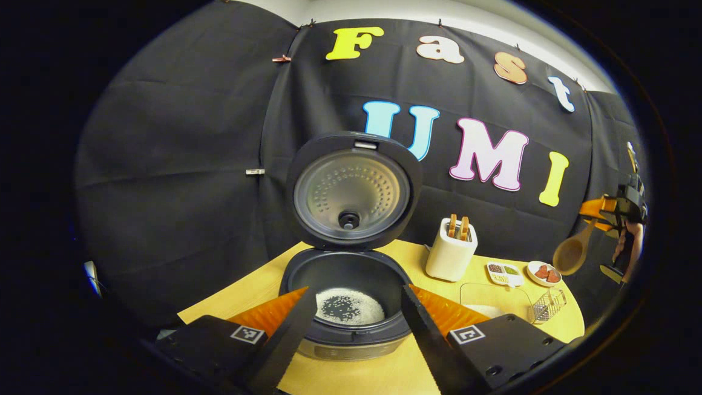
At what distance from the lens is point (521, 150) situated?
1.719 feet

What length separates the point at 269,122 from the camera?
2.774 ft

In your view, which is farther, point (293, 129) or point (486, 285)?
point (293, 129)

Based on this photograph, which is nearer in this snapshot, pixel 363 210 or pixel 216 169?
pixel 363 210

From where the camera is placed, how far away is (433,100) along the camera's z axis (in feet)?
2.104

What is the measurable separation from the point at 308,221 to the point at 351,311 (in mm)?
215

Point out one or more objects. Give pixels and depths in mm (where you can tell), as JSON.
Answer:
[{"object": "white toaster", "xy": [452, 256], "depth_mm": 455}, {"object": "tabletop", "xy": [359, 378]}]

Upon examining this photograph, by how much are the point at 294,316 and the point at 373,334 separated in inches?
6.15

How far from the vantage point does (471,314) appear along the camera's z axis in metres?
0.076

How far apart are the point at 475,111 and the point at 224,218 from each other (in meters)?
1.168

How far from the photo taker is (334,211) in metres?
0.344

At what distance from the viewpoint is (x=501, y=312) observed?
29.8cm

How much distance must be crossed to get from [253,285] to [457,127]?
0.886m

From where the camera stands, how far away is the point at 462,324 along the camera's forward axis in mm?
68

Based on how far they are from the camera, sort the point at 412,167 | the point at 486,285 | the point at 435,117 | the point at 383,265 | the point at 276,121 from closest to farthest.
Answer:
1. the point at 412,167
2. the point at 383,265
3. the point at 486,285
4. the point at 435,117
5. the point at 276,121

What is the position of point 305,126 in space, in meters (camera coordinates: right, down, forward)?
(-0.219, -0.379, 0.841)

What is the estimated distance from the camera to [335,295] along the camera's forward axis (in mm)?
350

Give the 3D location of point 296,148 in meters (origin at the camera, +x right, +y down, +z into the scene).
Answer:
(-0.267, -0.270, 0.885)
